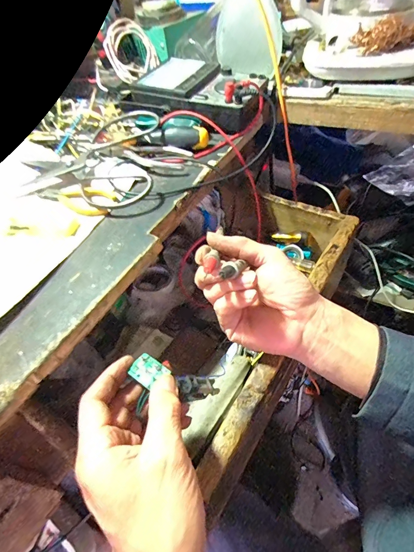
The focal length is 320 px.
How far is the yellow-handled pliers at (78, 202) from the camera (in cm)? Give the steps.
Opposite edges: (51, 196), (108, 209)
Actual size across the line of sight: about 6.6 cm
Size in pixels = sqrt((108 - 51)^2 + (209 - 196)^2) = 58 px
Distance = focal length * actual size / size in pixels = 320 * 6.6 / 58 = 36.4 cm
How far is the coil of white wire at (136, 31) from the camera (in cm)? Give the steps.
Opposite edges: (111, 24), (144, 74)
Actual size across the line of sight: about 9.8 cm
Size in pixels = sqrt((144 - 111)^2 + (74 - 24)^2) = 60 px
Distance = focal length * actual size / size in pixels = 320 * 9.8 / 60 = 52.3 cm
